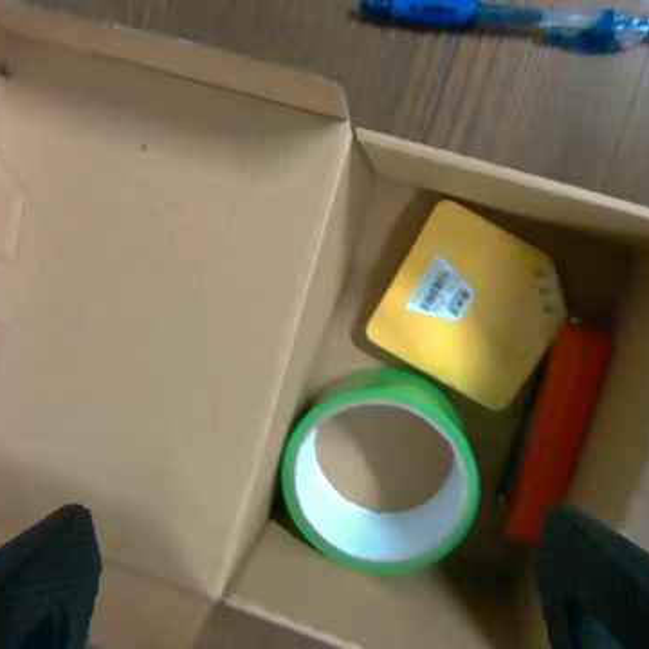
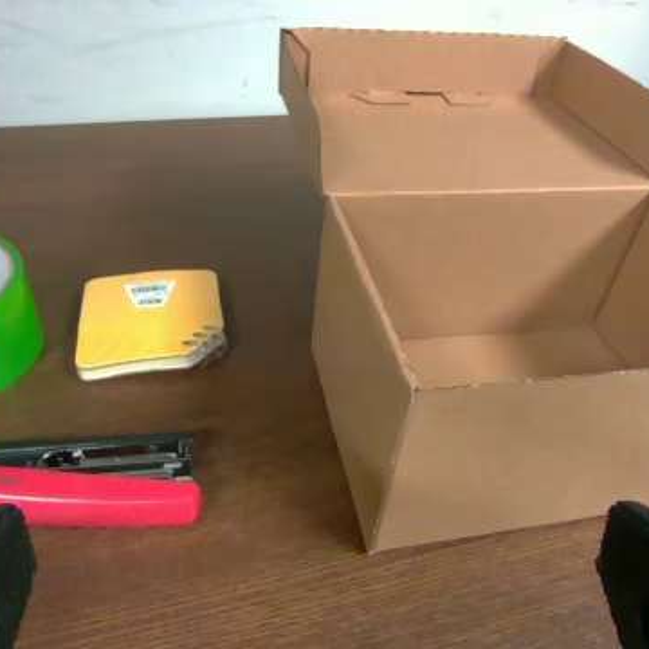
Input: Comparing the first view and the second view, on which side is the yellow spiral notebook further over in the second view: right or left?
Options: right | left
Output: left
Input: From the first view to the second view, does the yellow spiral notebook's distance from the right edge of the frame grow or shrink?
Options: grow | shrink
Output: grow
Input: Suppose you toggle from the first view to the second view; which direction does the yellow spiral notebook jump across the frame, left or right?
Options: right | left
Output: left
